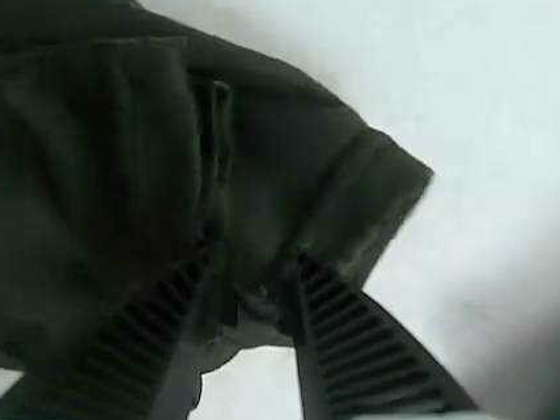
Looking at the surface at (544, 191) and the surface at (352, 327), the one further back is the surface at (544, 191).
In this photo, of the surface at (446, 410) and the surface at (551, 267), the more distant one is the surface at (551, 267).
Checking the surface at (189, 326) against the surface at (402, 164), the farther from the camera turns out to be the surface at (402, 164).
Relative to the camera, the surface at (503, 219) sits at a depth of 7.4 inches.
